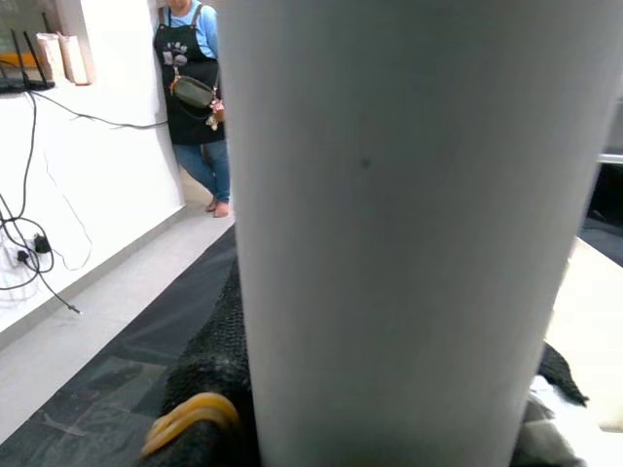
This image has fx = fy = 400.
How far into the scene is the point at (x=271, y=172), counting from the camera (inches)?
1.9 inches

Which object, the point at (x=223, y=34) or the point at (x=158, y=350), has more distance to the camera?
the point at (x=158, y=350)

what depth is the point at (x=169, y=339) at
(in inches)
15.4 inches

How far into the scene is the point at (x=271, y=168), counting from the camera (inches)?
1.9 inches

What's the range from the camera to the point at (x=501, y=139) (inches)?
1.6 inches

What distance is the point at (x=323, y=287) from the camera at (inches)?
2.0 inches

